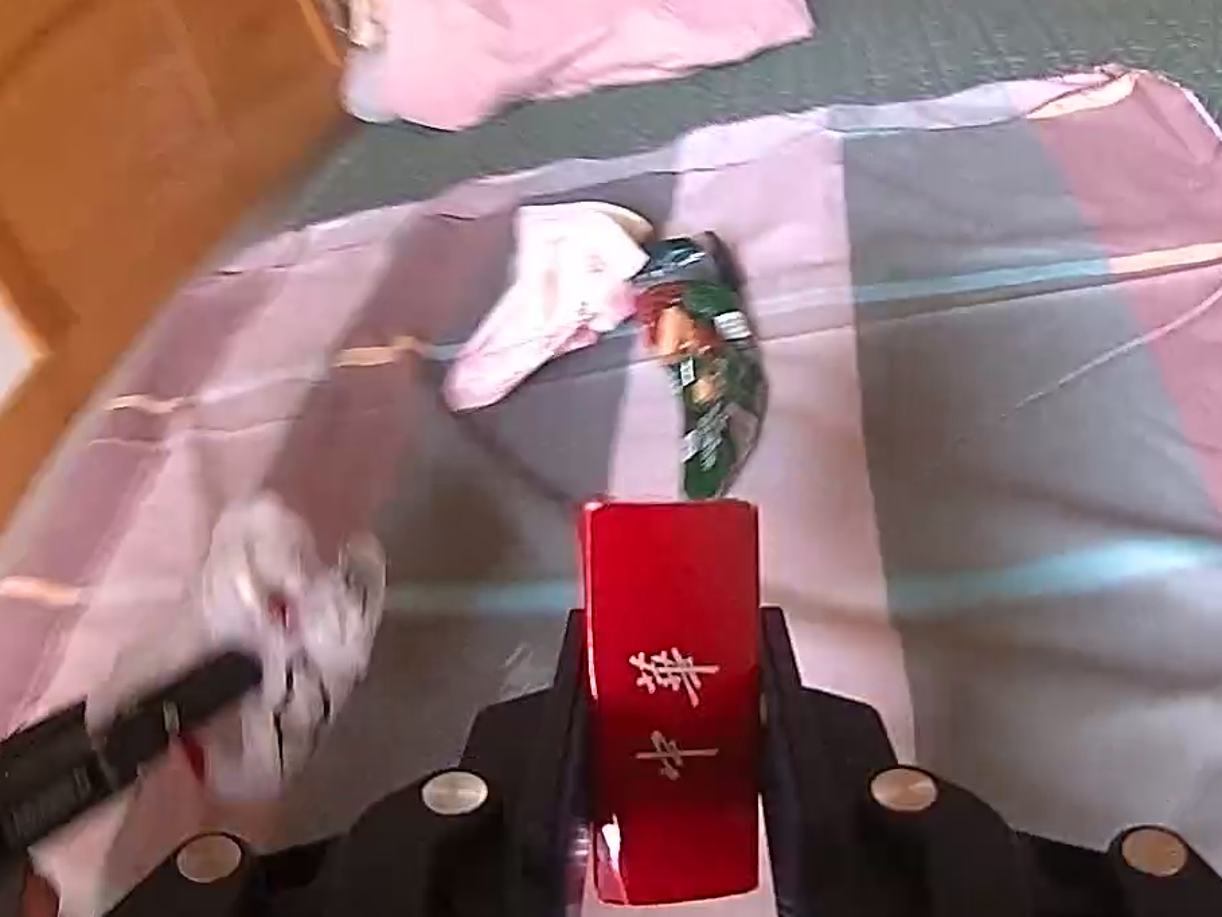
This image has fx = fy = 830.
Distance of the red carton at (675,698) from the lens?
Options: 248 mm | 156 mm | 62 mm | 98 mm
98 mm
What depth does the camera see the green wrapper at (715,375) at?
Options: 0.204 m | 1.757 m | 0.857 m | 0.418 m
0.418 m
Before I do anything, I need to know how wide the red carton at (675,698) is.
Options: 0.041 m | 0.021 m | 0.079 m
0.021 m
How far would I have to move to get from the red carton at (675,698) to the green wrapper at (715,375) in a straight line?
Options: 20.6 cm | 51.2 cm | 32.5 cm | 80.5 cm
32.5 cm
